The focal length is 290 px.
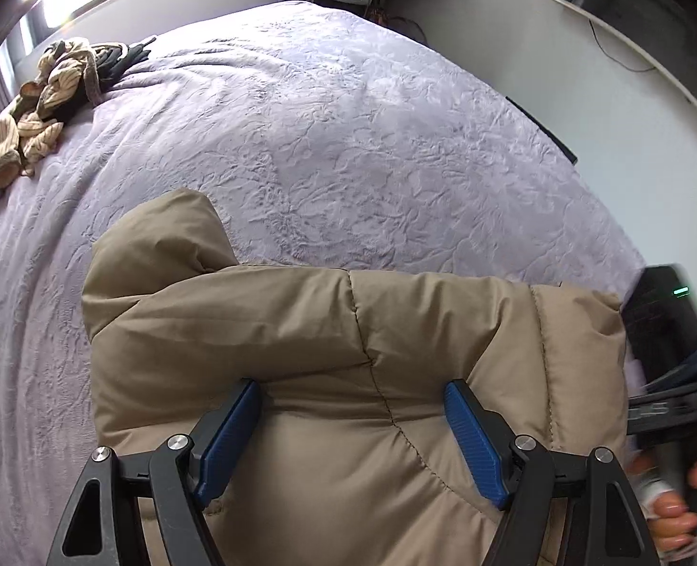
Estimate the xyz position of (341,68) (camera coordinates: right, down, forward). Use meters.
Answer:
(-0.015, -0.408, 0.453)

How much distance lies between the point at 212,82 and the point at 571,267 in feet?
2.08

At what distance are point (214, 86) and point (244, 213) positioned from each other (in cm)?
35.9

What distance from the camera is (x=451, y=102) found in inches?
15.79

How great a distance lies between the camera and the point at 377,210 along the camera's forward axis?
268 mm

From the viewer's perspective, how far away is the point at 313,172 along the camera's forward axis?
11.44 inches

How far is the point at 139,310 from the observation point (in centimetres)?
11.1

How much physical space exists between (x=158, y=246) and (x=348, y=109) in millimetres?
328

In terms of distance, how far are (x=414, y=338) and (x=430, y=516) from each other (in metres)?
0.08

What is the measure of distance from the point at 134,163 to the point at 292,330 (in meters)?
0.38

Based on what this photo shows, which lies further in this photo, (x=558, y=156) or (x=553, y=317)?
(x=558, y=156)

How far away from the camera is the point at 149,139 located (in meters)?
0.33

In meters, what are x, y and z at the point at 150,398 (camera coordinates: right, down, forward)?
(-0.088, 0.049, 0.102)

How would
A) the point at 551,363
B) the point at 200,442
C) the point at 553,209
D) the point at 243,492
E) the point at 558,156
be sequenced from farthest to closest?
the point at 558,156, the point at 553,209, the point at 551,363, the point at 243,492, the point at 200,442

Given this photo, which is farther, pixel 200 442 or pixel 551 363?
pixel 551 363

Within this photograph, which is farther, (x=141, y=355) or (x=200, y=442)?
(x=141, y=355)

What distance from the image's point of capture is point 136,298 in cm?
12.1

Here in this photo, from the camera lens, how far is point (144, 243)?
0.13 metres

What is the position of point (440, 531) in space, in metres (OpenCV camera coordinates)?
(0.036, 0.095, 0.080)

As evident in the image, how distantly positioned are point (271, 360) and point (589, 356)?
146 millimetres

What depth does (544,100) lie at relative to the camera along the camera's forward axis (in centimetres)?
88.8

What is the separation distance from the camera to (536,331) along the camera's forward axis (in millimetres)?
120

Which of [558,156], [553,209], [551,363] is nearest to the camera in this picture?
[551,363]
